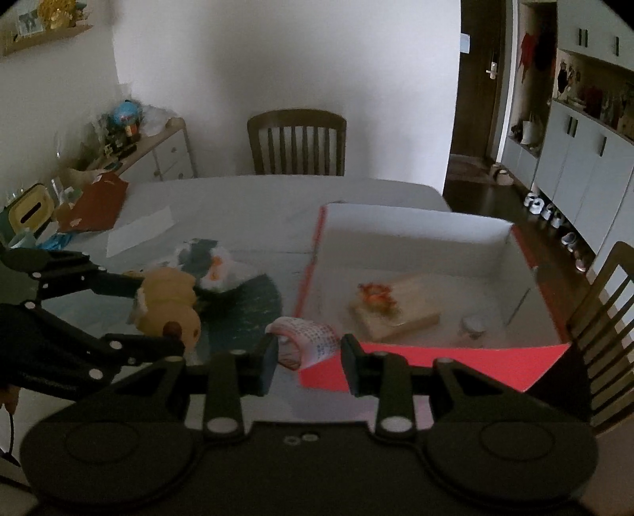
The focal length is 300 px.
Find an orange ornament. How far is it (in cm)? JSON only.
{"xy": [390, 304], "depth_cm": 34.7}
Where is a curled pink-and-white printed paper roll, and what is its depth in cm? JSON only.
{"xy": [305, 339], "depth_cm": 14.6}
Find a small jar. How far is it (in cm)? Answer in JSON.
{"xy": [472, 328], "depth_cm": 34.4}
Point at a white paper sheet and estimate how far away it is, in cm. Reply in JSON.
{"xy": [139, 232], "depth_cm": 57.4}
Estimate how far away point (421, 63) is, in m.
0.97
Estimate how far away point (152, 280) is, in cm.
20.6
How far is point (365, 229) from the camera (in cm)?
40.5
